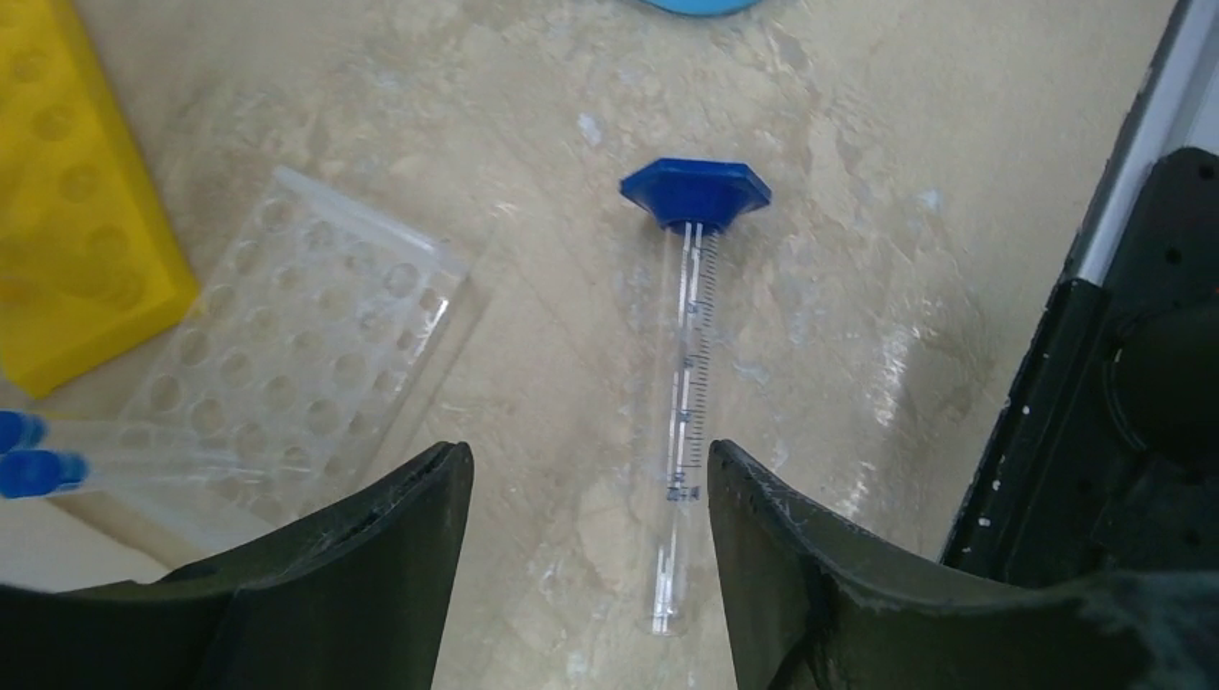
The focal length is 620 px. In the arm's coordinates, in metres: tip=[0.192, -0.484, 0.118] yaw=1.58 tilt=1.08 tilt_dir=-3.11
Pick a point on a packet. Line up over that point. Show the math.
Packet: pixel (308, 345)
Where the gripper would land: (608, 470)
Offset right in the picture: about -0.126 m
Offset up in the picture: about 0.050 m
Picture right, in the arm's axes = (cos(yaw), sin(yaw)) = (cos(1.58), sin(1.58)) = (-0.009, 1.000)
Picture up, in the arm's axes = (-sin(yaw), cos(yaw)) = (-1.000, -0.009)
Move = offset right * picture right + offset up * picture up = -0.126 * (-0.009, 1.000) + 0.050 * (-1.000, -0.009) = (-0.049, -0.126) m
Goal = tip + move = (0.192, -0.484) + (-0.049, -0.126) = (0.143, -0.610) m
Length of the move = sqrt((-0.049)^2 + (-0.126)^2) = 0.135 m
Already lined up (within 0.02 m)? 0.135 >= 0.02, so no
